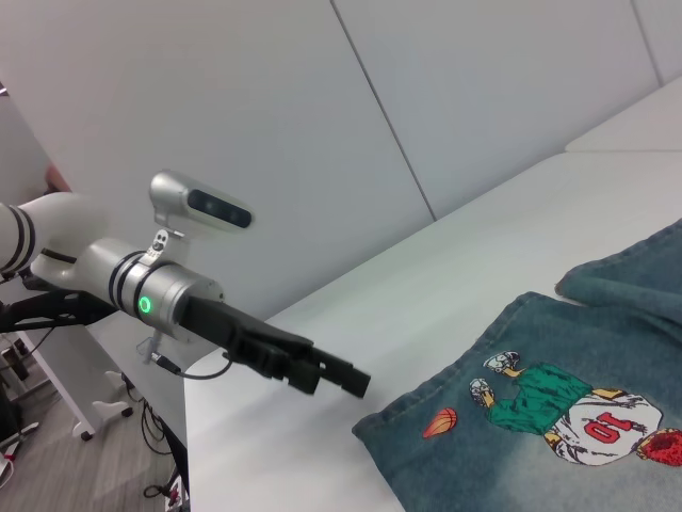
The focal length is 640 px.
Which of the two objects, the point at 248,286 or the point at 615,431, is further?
the point at 248,286

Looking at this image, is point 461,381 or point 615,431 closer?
point 615,431

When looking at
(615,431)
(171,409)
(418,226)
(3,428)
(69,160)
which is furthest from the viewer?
(3,428)

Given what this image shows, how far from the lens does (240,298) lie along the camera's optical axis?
881 millimetres

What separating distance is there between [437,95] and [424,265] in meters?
0.253

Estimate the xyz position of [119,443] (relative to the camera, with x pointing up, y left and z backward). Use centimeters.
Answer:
(-82.4, 101.1, -289.2)

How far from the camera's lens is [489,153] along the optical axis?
35.80 inches

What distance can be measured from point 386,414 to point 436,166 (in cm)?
49.2

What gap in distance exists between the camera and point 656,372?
384 millimetres

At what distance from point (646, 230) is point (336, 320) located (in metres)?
0.339

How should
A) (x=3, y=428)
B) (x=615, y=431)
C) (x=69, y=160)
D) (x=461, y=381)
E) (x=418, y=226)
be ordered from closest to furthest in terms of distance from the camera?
(x=615, y=431) < (x=461, y=381) < (x=69, y=160) < (x=418, y=226) < (x=3, y=428)

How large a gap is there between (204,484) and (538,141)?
2.123 ft

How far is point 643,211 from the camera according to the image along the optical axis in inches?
23.65

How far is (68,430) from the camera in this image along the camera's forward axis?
133.82 inches

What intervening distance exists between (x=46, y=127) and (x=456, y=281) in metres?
0.508

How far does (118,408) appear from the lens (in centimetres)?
323.7

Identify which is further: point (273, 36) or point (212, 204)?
point (273, 36)

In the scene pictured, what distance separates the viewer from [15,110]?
75.9cm

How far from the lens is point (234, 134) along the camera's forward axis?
2.695 feet

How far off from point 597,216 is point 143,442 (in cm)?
254.0

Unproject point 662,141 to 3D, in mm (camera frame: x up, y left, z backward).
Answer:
(133, -359, -745)

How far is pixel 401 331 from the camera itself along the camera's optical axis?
2.065ft

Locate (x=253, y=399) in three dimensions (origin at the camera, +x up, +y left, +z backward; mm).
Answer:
(-144, 96, -659)
